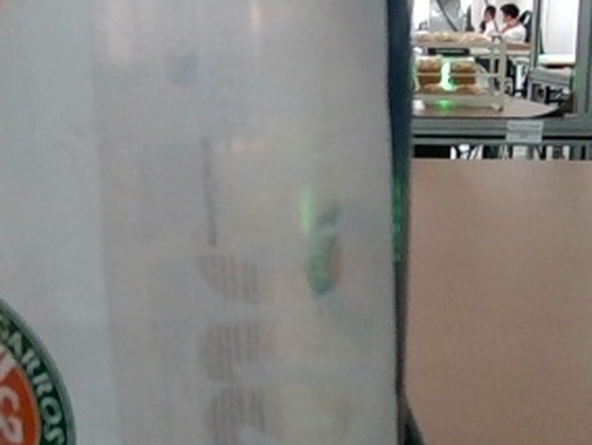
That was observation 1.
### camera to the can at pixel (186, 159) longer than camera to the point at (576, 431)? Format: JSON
{"result": false}

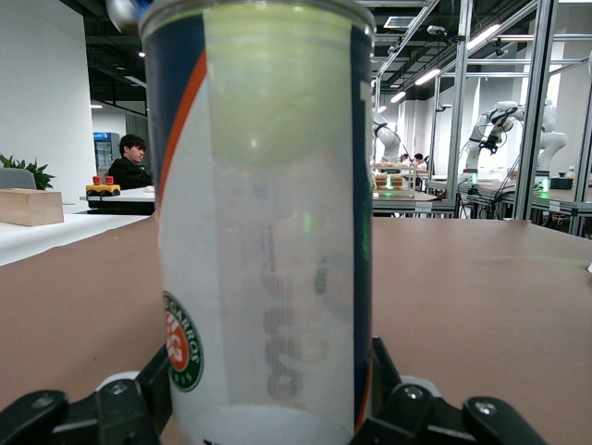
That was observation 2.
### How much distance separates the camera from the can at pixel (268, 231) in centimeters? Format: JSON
{"result_cm": 9.5}

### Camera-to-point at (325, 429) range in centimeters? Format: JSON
{"result_cm": 10.7}

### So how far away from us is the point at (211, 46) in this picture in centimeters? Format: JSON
{"result_cm": 8.7}

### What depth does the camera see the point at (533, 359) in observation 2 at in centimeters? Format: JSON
{"result_cm": 32.8}

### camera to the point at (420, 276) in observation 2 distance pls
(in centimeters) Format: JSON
{"result_cm": 56.7}

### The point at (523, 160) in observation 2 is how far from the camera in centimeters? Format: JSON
{"result_cm": 113.3}

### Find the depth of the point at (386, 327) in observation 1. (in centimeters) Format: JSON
{"result_cm": 11.2}

